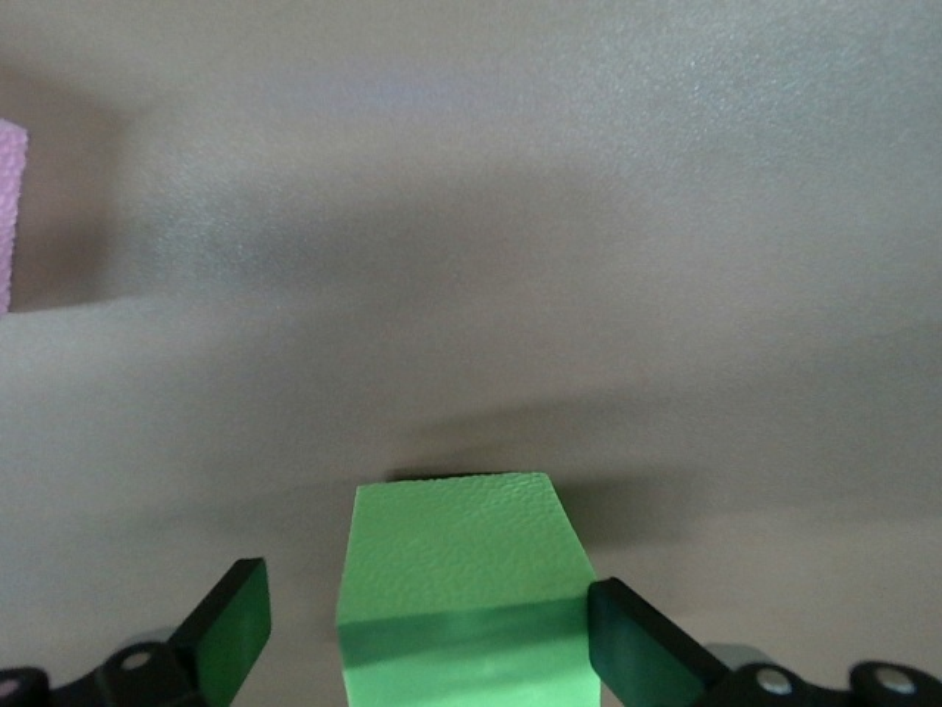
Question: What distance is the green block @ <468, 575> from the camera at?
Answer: 13.7 centimeters

